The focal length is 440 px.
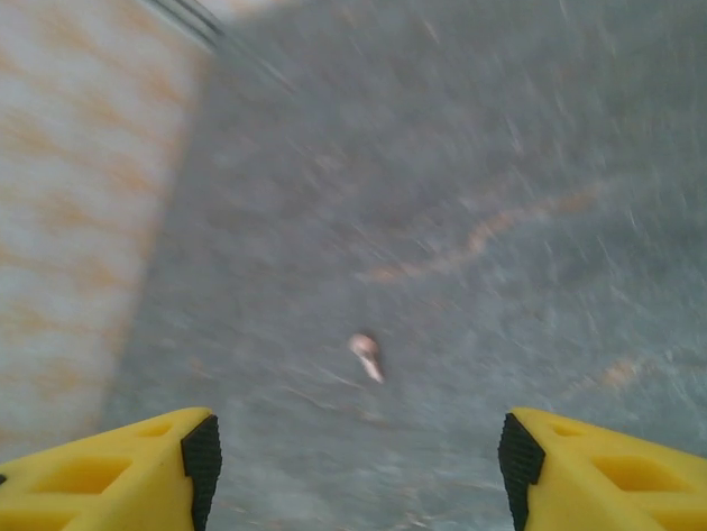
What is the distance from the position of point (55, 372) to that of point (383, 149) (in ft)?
1.718

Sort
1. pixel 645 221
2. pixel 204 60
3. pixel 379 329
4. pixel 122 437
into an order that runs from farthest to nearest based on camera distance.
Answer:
1. pixel 204 60
2. pixel 379 329
3. pixel 645 221
4. pixel 122 437

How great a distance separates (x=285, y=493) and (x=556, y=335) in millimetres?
235

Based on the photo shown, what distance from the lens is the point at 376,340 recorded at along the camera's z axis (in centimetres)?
32.1

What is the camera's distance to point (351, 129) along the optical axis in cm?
39.3

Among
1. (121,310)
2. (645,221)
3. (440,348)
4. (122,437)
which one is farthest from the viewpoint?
(121,310)

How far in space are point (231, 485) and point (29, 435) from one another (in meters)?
0.361

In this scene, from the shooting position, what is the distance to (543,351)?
24.8 centimetres

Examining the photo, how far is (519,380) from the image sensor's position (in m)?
0.253

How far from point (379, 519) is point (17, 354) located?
508mm

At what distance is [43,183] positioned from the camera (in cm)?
54.5

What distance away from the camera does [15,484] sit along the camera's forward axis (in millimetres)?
62

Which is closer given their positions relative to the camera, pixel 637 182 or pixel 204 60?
pixel 637 182

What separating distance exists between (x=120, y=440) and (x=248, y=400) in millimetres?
333

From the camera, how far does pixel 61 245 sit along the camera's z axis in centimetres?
56.7

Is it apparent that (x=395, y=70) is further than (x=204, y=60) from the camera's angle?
No

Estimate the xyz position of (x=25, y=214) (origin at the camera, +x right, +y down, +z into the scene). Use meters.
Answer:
(-0.401, -0.062, 0.535)

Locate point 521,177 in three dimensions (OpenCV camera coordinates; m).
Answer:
(0.109, -0.057, 0.282)

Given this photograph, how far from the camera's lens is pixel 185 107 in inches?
26.41

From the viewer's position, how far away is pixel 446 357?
0.932ft

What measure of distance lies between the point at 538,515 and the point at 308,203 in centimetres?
35.3

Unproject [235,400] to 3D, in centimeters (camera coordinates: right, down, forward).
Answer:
(-10.8, 12.3, 40.2)

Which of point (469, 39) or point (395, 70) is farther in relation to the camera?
point (395, 70)
